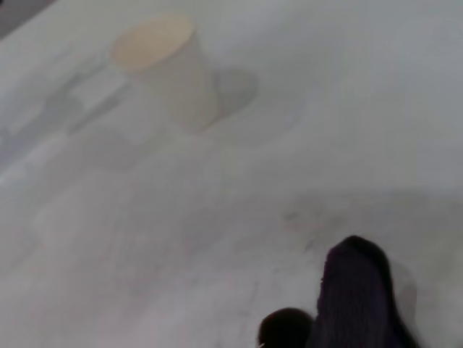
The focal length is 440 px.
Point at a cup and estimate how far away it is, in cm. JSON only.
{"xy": [170, 69], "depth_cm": 32.2}
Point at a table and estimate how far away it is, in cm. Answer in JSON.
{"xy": [109, 240], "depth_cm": 34.1}
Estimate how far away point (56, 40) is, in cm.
60.2
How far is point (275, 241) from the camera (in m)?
0.291
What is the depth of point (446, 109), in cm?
31.1
